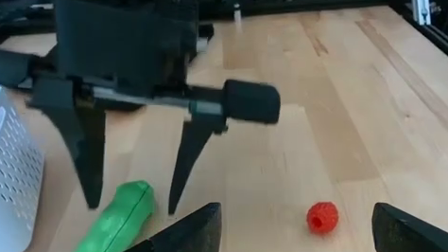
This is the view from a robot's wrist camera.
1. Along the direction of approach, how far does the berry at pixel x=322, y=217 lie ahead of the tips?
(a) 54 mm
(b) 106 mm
b
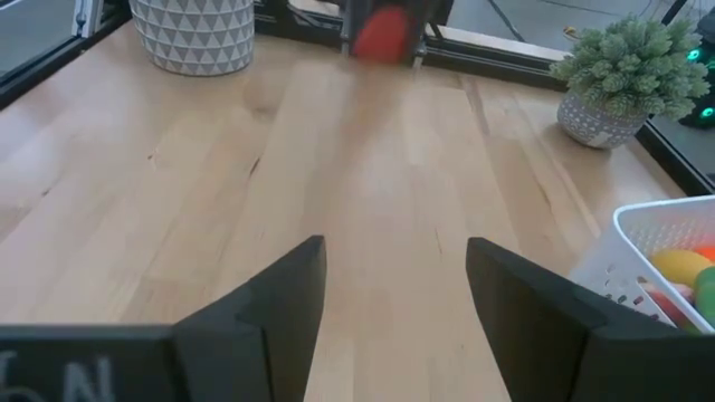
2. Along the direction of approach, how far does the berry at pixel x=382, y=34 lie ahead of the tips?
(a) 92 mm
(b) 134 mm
a
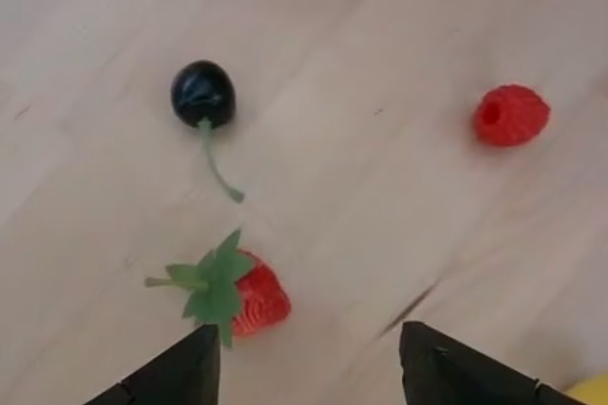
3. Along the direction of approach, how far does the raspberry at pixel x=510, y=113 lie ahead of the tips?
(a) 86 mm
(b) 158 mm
a
